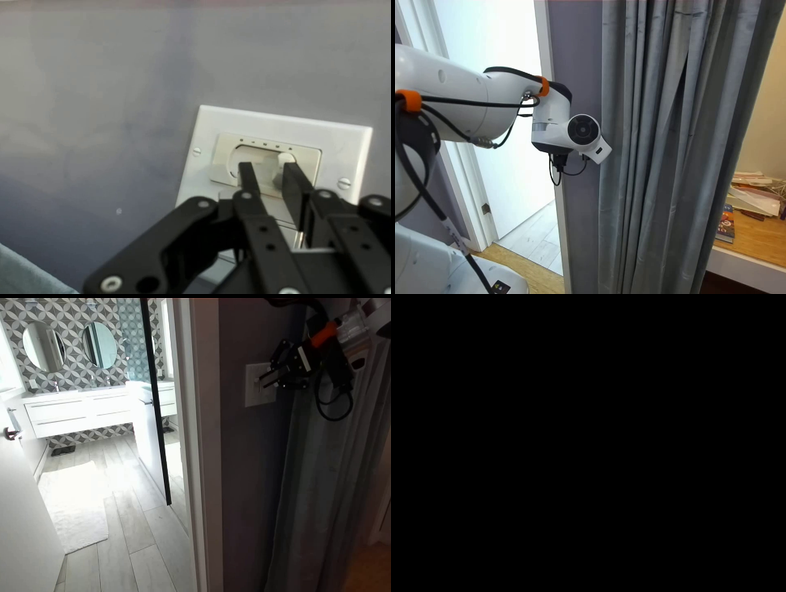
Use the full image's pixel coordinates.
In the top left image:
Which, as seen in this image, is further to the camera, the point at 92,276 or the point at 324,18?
the point at 324,18

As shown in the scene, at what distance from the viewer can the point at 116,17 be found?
27.9cm

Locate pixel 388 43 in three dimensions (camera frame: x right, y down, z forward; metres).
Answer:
(0.113, -0.060, 0.168)

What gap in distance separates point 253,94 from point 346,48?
0.209ft

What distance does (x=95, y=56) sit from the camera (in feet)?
0.941

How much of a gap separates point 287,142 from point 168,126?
96 mm

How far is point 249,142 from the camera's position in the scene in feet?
0.638

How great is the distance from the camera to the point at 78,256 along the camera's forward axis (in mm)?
263

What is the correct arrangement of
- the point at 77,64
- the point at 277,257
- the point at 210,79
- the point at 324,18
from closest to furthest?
the point at 277,257
the point at 324,18
the point at 210,79
the point at 77,64

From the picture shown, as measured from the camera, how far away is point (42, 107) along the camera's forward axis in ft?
1.029

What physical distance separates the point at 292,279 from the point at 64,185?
0.838ft

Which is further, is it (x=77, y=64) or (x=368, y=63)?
(x=77, y=64)

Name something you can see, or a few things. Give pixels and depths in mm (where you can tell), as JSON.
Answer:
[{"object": "dimmer", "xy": [223, 160], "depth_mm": 202}, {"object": "flat switch", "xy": [217, 270]}]

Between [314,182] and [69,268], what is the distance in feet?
0.716

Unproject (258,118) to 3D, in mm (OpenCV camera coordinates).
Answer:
(42, -19, 197)

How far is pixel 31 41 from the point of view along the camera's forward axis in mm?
338

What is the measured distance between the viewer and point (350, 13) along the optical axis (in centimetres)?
18.1

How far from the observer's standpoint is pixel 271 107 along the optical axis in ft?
0.649
